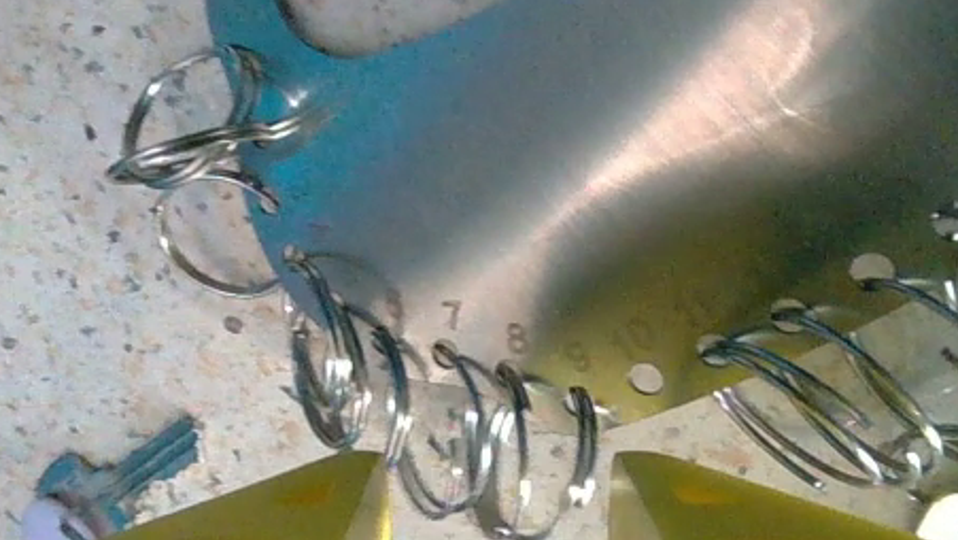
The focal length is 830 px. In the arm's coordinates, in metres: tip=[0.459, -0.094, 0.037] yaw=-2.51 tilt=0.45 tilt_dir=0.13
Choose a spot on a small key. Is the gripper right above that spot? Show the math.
Small key: at (124, 468)
Where the gripper would land: (564, 394)
Gap right in the image ≈ -0.086 m
Gap up in the image ≈ -0.033 m
Image right, in the arm's axes = (cos(yaw), sin(yaw)) = (cos(-2.51), sin(-2.51)) = (-0.807, -0.590)
Image up, in the arm's axes = (-sin(yaw), cos(yaw)) = (0.590, -0.807)
Move = gap right × image right + gap up × image up = -0.086 × (-0.807, -0.590) + (-0.033) × (0.590, -0.807) = (0.050, 0.077) m
New position = tip + move = (0.459, -0.094) + (0.050, 0.077) = (0.509, -0.017) m
Length of the move = √(0.050² + 0.077²) = 0.092 m
Lined up (within 0.02 m)? 0.092 ≥ 0.02, so no
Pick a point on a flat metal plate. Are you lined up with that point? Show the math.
Flat metal plate: at (759, 47)
Where the gripper would land: (564, 394)
Gap right in the image ≈ 0.023 m
Gap up in the image ≈ 0.048 m
Image right, in the arm's axes = (cos(yaw), sin(yaw)) = (cos(-2.51), sin(-2.51)) = (-0.807, -0.590)
Image up, in the arm's axes = (-sin(yaw), cos(yaw)) = (0.590, -0.807)
Move = gap right × image right + gap up × image up = 0.023 × (-0.807, -0.590) + 0.048 × (0.590, -0.807) = (0.010, -0.052) m
New position = tip + move = (0.459, -0.094) + (0.010, -0.052) = (0.469, -0.146) m
Length of the move = √(0.010² + (-0.052)²) = 0.053 m
Lined up (within 0.02 m)? 0.053 ≥ 0.02, so no
